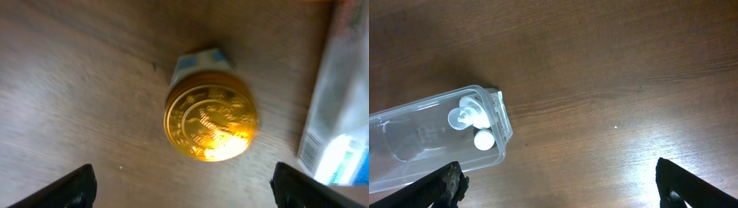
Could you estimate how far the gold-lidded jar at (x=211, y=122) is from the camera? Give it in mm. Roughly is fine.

The estimated depth of the gold-lidded jar at (x=211, y=122) from the camera is 77 millimeters.

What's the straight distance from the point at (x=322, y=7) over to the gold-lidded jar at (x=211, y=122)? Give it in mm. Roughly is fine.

The straight-line distance between the point at (x=322, y=7) and the gold-lidded jar at (x=211, y=122) is 91 millimeters.

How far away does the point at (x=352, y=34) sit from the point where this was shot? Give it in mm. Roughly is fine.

The distance from the camera to the point at (x=352, y=34) is 91 millimeters.

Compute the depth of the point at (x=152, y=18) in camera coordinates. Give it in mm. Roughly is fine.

The distance from the camera to the point at (x=152, y=18) comes out to 109 millimeters.

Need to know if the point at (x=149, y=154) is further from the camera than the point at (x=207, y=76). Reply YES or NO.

YES.

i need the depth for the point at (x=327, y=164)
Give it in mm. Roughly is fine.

The z-distance from the camera to the point at (x=327, y=164) is 120 millimeters.

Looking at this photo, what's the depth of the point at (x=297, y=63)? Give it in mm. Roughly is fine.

From where the picture was taken, the point at (x=297, y=63) is about 117 millimeters away.

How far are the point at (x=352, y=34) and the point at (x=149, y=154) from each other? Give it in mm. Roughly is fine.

The direct distance between the point at (x=352, y=34) and the point at (x=149, y=154) works out to 144 millimeters.

